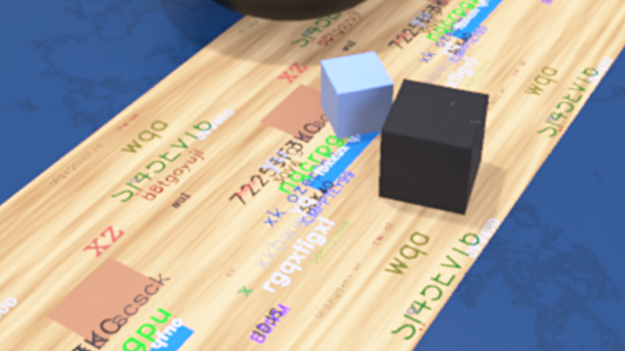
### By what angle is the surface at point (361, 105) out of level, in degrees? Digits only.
90

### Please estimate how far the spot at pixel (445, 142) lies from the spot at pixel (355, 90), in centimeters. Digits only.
7.4

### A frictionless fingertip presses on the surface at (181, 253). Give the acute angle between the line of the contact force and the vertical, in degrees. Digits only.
0

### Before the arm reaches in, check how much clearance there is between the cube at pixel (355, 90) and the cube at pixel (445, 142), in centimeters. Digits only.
1.4

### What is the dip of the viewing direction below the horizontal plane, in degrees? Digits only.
42

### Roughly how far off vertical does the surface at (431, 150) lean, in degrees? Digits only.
0

